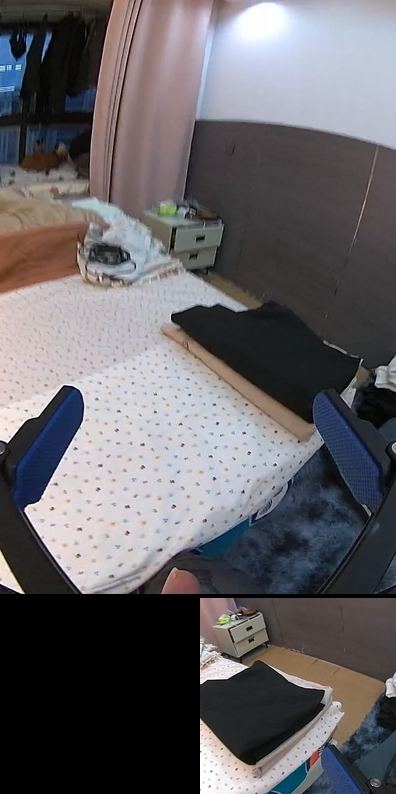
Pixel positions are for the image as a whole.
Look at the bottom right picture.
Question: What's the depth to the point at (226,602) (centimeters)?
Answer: 162.7

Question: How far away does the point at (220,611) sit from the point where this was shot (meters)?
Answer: 1.622

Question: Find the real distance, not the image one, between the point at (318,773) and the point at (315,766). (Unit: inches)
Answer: 2.4

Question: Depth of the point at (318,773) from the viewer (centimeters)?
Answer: 52.7

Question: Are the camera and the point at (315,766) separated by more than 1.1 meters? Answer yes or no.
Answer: no

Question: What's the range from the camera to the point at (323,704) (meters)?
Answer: 0.482

